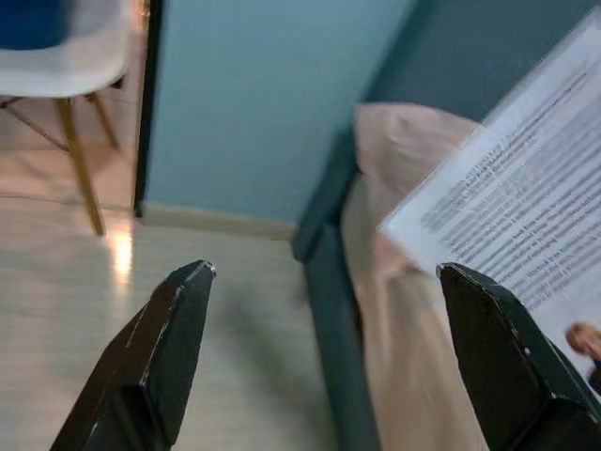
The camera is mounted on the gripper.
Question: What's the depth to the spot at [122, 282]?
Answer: approximately 97.8 centimeters

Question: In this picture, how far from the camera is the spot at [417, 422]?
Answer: approximately 52.9 centimeters

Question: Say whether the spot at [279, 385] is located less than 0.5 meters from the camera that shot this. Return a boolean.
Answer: false

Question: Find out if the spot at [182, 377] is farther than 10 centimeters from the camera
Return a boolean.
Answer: false

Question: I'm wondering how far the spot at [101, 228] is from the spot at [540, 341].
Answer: approximately 117.2 centimeters

